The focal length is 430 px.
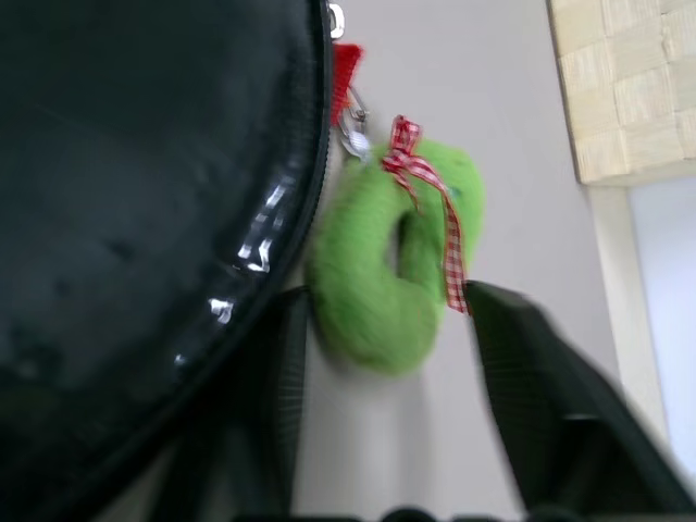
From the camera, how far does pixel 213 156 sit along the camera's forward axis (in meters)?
0.081

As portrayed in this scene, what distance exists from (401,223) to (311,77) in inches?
1.75

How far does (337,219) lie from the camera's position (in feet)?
0.324

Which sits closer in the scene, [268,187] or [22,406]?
[22,406]

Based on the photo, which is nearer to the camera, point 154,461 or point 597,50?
point 154,461

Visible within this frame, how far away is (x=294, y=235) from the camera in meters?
0.087

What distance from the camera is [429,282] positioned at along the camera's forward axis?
118mm

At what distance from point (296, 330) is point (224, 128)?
0.137 ft

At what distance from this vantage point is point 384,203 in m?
0.106

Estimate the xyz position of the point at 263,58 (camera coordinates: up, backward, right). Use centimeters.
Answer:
(4.4, -9.1, -1.7)

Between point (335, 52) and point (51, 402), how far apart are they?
94mm

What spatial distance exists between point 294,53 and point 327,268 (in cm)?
4.9

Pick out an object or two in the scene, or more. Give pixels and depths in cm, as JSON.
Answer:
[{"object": "green fuzzy charm", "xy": [359, 284], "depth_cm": 9.4}]

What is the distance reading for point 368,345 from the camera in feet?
0.313

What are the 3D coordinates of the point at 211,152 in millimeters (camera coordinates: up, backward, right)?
(20, -81, -25)

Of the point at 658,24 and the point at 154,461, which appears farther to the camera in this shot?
the point at 658,24

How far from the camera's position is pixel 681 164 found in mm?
302

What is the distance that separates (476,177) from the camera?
0.417 ft
